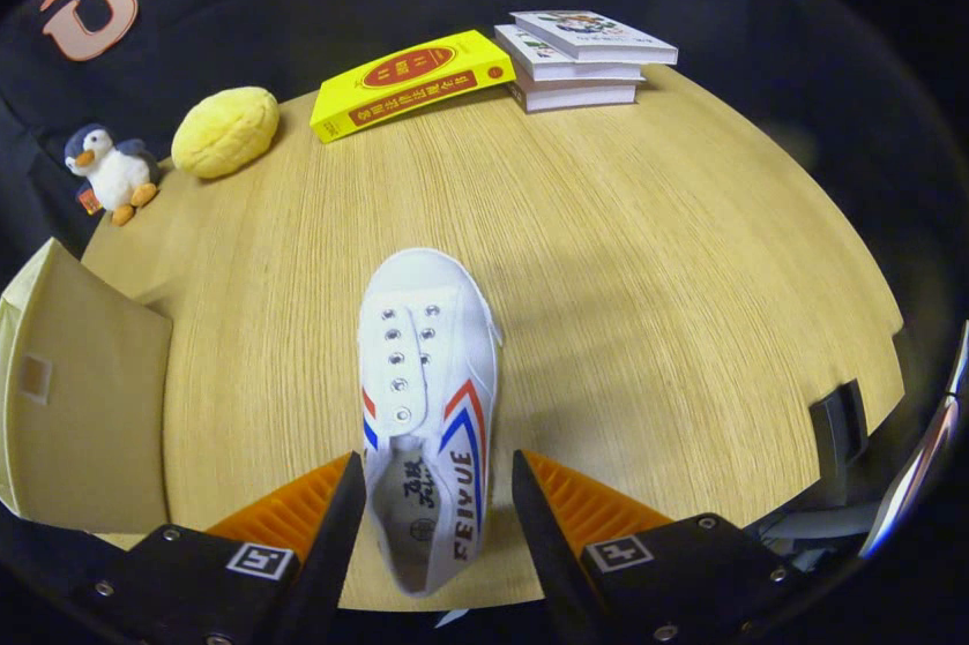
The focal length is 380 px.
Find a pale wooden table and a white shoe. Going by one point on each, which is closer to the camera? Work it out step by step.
Pale wooden table: at (662, 257), depth ≈ 26.2 cm
White shoe: at (429, 396), depth ≈ 19.0 cm
Comparison: 19.0 < 26.2
Closer: white shoe
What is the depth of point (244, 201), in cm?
41.2
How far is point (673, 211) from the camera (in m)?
0.28
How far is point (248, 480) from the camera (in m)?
0.24
